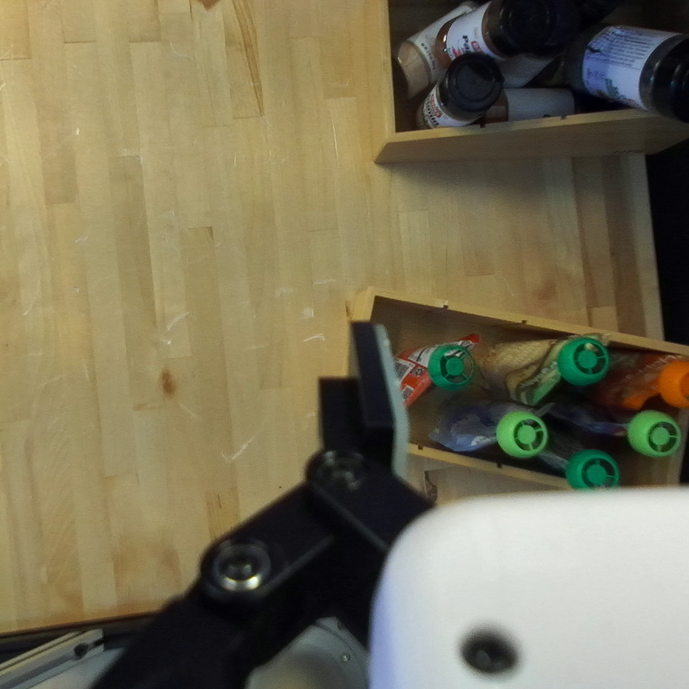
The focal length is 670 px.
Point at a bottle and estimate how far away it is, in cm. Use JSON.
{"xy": [665, 73], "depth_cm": 45.4}
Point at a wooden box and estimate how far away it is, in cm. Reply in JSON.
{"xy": [609, 133], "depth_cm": 55.7}
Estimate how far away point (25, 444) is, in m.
0.578
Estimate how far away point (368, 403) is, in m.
0.129
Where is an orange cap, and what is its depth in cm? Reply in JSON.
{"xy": [686, 381], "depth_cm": 45.0}
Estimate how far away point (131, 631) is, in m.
0.567
